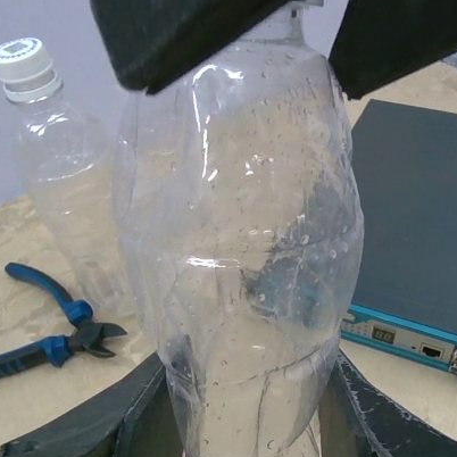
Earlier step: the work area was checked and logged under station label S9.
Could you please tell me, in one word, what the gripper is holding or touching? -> Bottle
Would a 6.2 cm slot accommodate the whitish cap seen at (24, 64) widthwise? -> Yes
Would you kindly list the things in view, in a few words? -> Two clear plastic bottles, pliers, dark electronic box
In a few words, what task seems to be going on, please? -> Grasping a clear plastic bottle
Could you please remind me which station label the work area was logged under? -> The work area was logged under station label S9.
